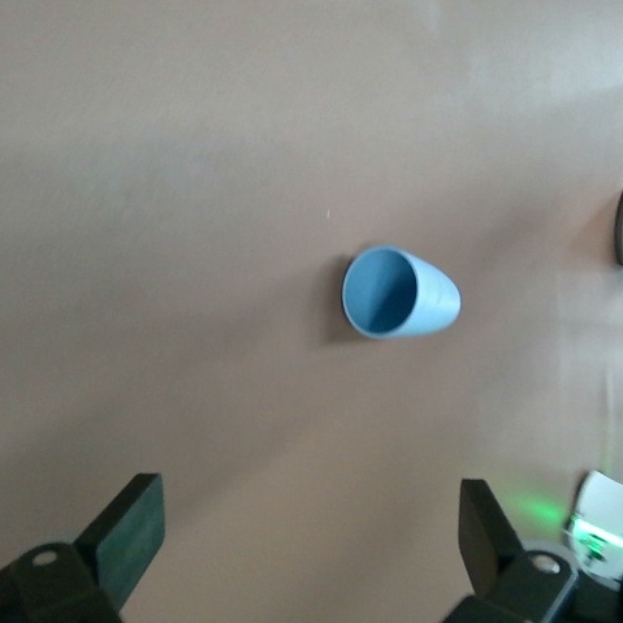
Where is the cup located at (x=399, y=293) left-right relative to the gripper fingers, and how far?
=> It comes to 0.06m right.
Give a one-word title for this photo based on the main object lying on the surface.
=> Cup
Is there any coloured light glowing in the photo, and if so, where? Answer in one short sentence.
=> Yes, a green light glows near the lower right corner.
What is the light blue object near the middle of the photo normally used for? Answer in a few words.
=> Holding drinks
